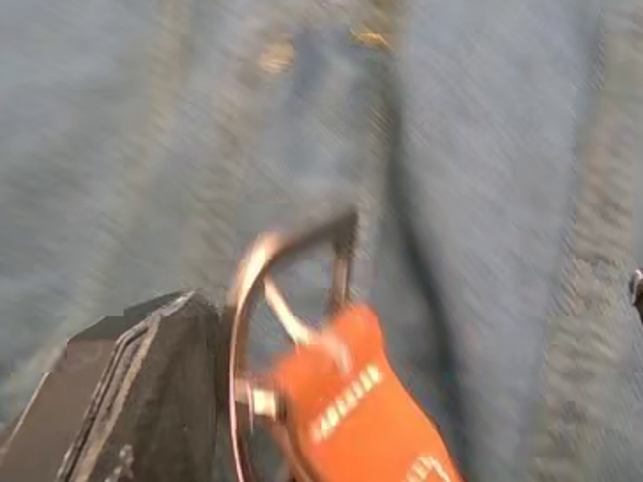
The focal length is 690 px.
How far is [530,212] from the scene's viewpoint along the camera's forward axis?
150mm

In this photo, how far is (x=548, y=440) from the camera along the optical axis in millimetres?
127

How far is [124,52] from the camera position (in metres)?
0.22

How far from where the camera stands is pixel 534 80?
16.6 cm

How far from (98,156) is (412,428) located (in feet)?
0.42

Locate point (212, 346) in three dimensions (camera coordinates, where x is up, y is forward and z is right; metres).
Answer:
(-0.015, 0.099, -0.015)

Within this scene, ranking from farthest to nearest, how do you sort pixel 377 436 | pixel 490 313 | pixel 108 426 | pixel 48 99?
1. pixel 48 99
2. pixel 490 313
3. pixel 377 436
4. pixel 108 426

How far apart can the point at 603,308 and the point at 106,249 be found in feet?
0.40

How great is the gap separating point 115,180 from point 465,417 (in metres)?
0.12

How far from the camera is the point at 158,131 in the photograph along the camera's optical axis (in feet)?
0.64

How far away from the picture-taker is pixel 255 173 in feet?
0.57

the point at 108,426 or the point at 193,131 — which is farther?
the point at 193,131

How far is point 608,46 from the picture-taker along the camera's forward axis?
0.553 ft

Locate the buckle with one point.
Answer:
(288,323)

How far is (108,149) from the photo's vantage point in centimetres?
20.1

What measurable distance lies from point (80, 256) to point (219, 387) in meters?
0.10

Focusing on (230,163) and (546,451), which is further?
(230,163)

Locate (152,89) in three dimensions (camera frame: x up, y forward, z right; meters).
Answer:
(0.043, 0.205, -0.048)
